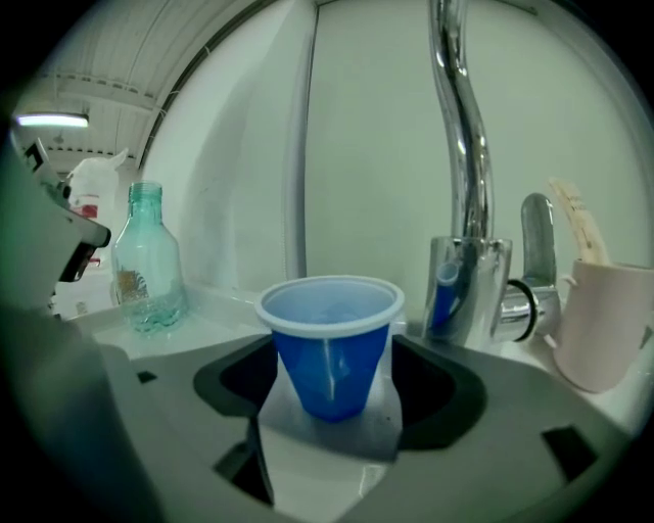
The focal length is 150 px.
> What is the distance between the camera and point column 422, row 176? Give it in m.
I'd estimate 0.223 m.
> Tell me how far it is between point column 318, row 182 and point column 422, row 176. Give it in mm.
Straight line: 197 mm.
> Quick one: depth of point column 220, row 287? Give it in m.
Looks like 0.228 m.
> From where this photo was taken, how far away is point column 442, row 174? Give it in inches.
Its depth is about 8.2 in.
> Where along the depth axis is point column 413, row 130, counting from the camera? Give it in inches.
Approximately 8.5 in.
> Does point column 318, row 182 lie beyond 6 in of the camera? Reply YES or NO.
YES
